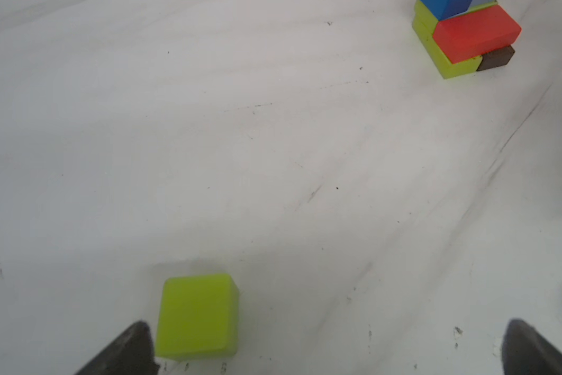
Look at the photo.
Query: If a text caption were centered exactly between the tower and the loose yellow-green cube near [198, 314], on which side of the caption would the tower be: right or left?
Result: right
Query: Dragging the mouse pointer from the tower to the loose yellow-green cube near [198, 314] in this image, which way would it move, left or right?
Result: left
Query: If pixel size alone were used to judge real size, would that method underestimate or overestimate the tower relative to the loose yellow-green cube near [198, 314]?
Result: underestimate
Query: Cutting a taut straight cable from the camera to each object, which object, the loose yellow-green cube near [198, 314] or the tower, gets the longer cable?
Result: the tower
